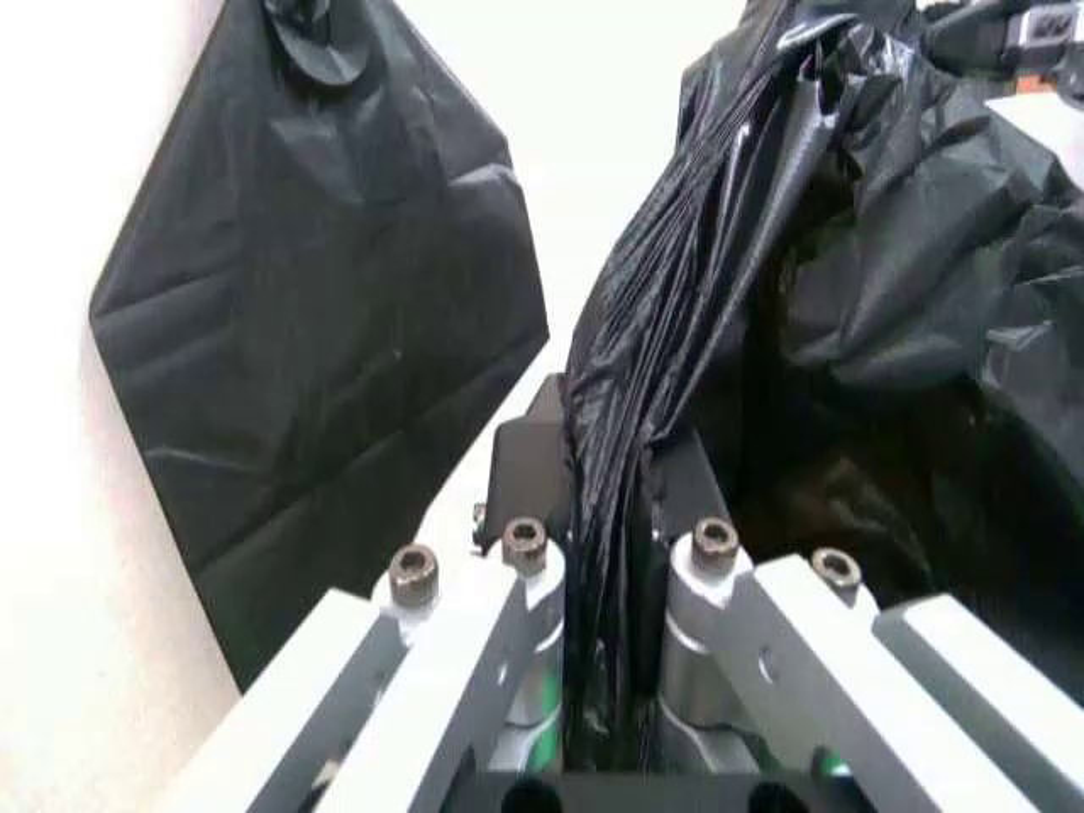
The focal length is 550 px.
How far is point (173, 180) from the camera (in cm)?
29.3
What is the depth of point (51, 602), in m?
0.293
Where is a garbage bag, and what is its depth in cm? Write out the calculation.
Pixel: (317, 314)
Opposite edges: (117, 391), (527, 225)
Size in the image = √((527 − 117)² + (391 − 225)²) = 442 px
Actual size ≈ 29.5 cm
Distance = focal length × actual size / size in the image = 550 × 29.5 / 442 = 36.7 cm
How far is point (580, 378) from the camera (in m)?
0.109
